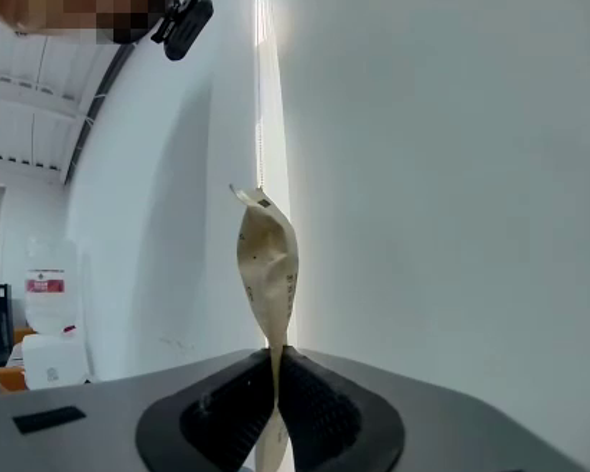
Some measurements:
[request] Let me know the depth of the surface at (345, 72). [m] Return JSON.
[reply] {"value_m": 0.360}
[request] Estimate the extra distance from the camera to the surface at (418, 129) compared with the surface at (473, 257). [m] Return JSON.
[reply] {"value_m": 0.052}
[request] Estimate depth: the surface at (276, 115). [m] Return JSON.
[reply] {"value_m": 0.422}
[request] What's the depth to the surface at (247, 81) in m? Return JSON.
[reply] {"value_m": 0.344}
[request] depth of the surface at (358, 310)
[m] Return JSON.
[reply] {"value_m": 0.302}
